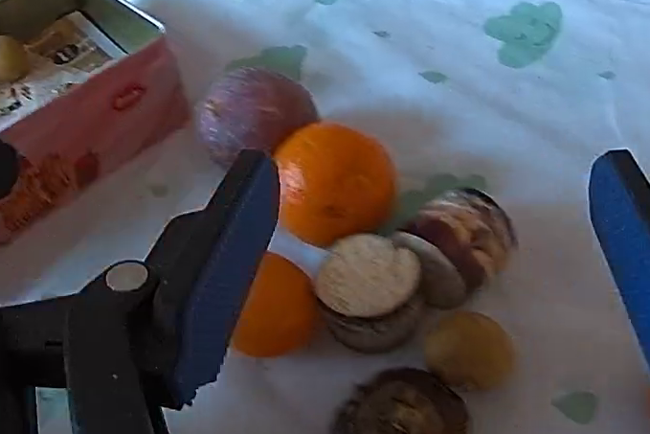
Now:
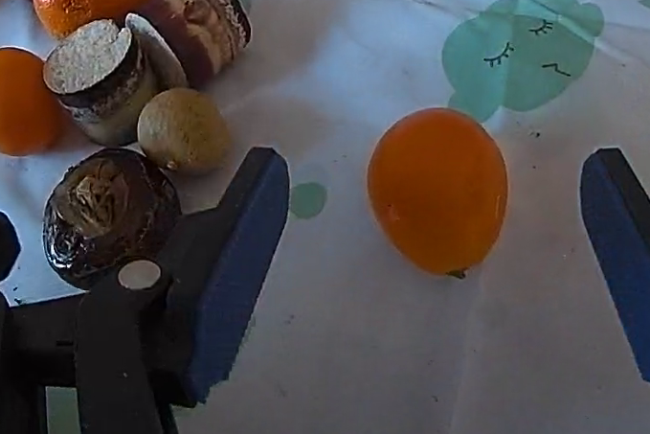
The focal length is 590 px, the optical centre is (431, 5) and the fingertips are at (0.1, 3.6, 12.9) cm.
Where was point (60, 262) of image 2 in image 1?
out of view
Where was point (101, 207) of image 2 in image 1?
out of view
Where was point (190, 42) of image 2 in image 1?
[474, 268]
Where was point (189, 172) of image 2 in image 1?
[481, 390]
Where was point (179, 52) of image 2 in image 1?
[465, 277]
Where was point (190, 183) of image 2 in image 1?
[470, 395]
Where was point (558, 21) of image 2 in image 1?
out of view
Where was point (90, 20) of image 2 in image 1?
[354, 232]
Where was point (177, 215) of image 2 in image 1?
[470, 427]
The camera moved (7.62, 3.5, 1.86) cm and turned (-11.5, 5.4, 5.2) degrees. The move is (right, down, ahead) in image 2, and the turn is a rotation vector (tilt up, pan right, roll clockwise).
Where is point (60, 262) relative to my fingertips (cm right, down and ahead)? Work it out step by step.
Match in image 1: out of view, so can't triangulate
Depth: about 12.1 cm
Right of the camera: about -9.7 cm
Down from the camera: about 6.7 cm
Offset = (right, down, depth) - fingertips = (-9.7, 6.7, 12.1) - (0.1, 3.6, 12.9) = (-9.8, 3.1, -0.8) cm
Between the fingers? no
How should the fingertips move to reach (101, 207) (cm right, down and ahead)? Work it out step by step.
Match in image 1: out of view, so can't triangulate
Depth: about 12.7 cm
Right of the camera: about -8.4 cm
Down from the camera: about 5.1 cm
Offset = (right, down, depth) - fingertips = (-8.4, 5.1, 12.7) - (0.1, 3.6, 12.9) = (-8.5, 1.5, -0.2) cm
Between the fingers? no
